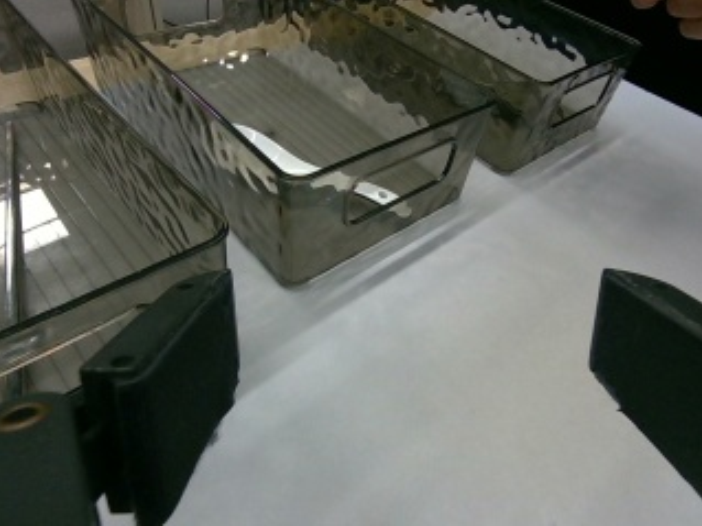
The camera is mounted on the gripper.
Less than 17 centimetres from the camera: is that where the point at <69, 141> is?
No
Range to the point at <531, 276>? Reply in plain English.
About 29.0 centimetres.
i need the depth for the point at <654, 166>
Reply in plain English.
Somewhere near 39.8 centimetres.
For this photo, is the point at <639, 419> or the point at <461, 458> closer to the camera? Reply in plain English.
Should be the point at <639, 419>.
